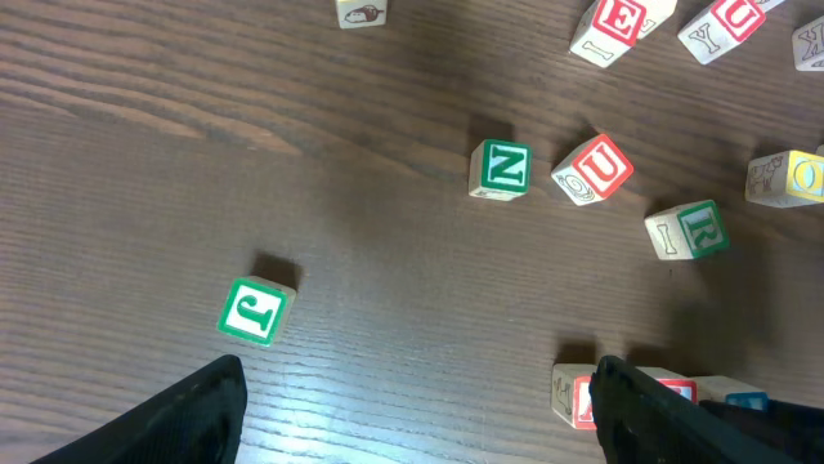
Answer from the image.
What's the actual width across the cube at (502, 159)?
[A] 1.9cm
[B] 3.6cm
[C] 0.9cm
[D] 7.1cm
B
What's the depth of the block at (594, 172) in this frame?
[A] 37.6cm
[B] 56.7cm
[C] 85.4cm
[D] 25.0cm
D
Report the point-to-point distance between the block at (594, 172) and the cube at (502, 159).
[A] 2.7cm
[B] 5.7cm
B
